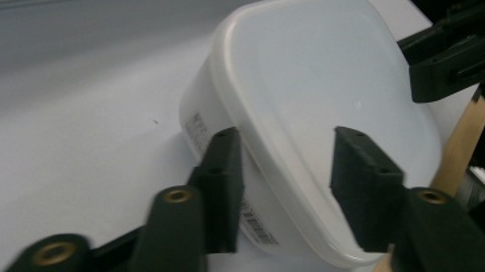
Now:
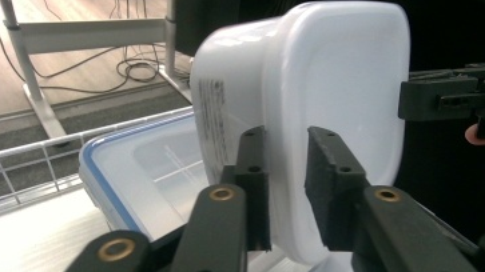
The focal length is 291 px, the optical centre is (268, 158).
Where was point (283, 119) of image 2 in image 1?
moved
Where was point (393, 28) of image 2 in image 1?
moved
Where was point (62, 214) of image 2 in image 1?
out of view
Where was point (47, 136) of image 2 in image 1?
out of view
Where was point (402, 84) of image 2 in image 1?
moved
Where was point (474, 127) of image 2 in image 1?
moved
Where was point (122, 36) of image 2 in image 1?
out of view
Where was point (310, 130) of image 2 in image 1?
moved
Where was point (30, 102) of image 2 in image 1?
out of view
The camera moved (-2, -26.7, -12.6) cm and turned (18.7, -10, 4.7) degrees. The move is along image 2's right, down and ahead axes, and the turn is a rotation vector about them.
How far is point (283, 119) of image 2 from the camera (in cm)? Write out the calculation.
Same point in image 1: it moved, so can't triangulate
Depth ≈ 11.7 cm
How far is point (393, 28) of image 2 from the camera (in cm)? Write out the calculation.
Same point in image 1: it moved, so can't triangulate
Depth ≈ 16.7 cm
